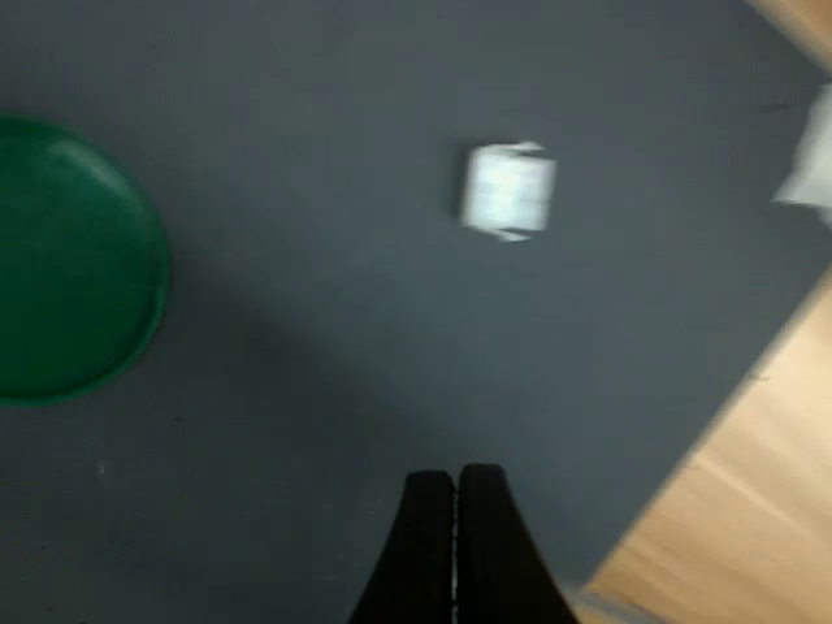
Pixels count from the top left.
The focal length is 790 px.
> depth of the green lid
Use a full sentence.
Looking through the camera, the green lid is about 24.4 centimetres away.
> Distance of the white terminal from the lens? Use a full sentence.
In this image, the depth of the white terminal is roughly 25.1 centimetres.
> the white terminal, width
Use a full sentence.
The white terminal is approximately 3.0 centimetres in width.
